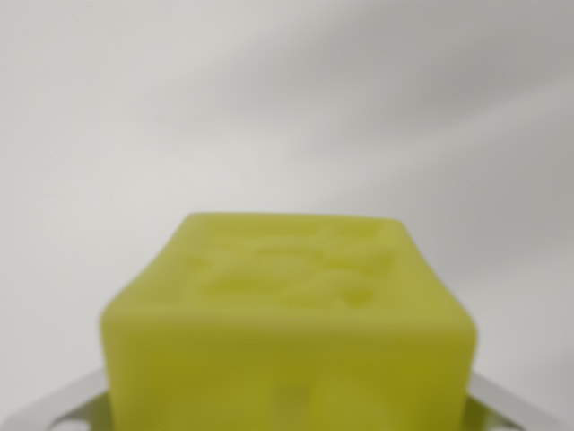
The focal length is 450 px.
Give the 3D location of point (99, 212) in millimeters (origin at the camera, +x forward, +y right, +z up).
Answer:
(363, -155, 4)

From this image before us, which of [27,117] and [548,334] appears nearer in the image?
[27,117]

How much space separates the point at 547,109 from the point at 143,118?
0.299m

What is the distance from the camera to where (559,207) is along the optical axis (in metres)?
0.359

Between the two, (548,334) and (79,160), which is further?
(548,334)

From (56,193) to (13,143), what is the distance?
4.8 centimetres

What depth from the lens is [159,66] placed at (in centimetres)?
33.0

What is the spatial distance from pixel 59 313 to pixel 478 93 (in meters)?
0.381

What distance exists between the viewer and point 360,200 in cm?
35.9

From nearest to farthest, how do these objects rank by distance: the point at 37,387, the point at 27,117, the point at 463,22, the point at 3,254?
the point at 463,22, the point at 27,117, the point at 3,254, the point at 37,387

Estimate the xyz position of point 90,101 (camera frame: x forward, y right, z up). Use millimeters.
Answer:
(338, -151, 85)

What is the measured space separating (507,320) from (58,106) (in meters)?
0.397

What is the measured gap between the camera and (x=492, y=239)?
14.47 inches

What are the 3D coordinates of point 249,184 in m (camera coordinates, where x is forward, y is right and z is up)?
(0.355, -0.035, 0.025)

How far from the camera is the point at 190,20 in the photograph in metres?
0.321

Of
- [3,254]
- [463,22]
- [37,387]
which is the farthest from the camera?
[37,387]

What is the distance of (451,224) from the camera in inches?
14.33

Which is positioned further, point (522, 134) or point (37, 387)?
point (37, 387)

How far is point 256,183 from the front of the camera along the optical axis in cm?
35.5

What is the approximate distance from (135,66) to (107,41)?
0.025 metres

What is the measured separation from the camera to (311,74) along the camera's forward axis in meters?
0.331

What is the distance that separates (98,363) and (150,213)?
150 mm

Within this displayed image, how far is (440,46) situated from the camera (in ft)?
1.066
